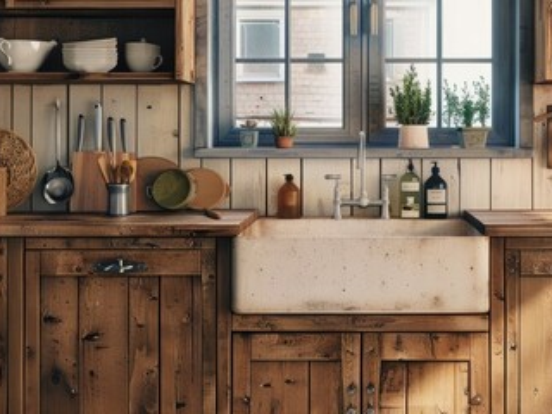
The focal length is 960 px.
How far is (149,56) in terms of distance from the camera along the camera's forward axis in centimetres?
339

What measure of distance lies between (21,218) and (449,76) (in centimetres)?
163

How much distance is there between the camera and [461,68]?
361 centimetres

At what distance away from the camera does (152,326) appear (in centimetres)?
294

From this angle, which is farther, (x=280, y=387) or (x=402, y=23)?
(x=402, y=23)

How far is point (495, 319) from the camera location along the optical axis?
285cm

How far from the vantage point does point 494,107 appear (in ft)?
11.8

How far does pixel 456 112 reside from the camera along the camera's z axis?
356cm

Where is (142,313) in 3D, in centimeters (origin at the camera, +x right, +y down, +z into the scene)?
(-40, 32, 294)

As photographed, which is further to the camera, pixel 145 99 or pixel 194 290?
pixel 145 99

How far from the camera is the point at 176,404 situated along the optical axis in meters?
2.96

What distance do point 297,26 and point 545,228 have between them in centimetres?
134

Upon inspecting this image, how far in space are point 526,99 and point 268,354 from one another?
136 centimetres

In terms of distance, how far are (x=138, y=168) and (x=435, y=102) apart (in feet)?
3.72

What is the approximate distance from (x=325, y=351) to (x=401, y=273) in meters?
0.33

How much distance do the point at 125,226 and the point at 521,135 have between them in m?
1.47

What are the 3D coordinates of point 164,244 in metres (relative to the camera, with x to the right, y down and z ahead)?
(-0.33, 0.11, 2.92)

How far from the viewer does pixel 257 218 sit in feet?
11.4

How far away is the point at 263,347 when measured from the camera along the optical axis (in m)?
2.89

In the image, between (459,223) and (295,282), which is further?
(459,223)

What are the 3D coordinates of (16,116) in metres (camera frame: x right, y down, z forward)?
(-0.95, -0.33, 3.60)
